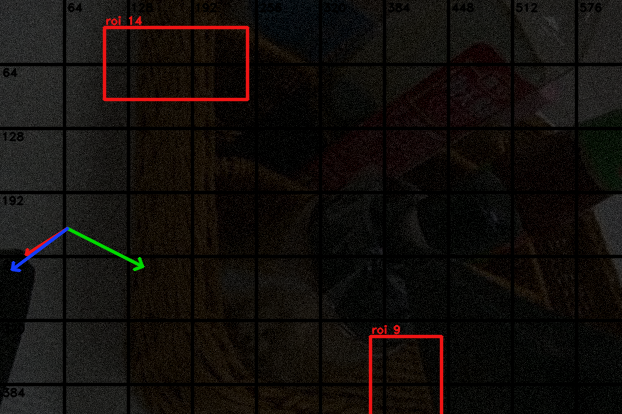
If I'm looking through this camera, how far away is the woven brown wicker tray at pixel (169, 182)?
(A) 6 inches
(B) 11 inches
B
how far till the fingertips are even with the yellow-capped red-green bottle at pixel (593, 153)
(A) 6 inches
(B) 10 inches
A
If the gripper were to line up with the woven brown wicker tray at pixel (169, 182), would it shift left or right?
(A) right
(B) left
B
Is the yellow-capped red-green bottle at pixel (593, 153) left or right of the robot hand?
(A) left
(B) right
B
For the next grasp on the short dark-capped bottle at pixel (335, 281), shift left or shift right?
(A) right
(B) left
A
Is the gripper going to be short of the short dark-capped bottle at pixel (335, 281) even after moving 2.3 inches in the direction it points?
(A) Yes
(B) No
B
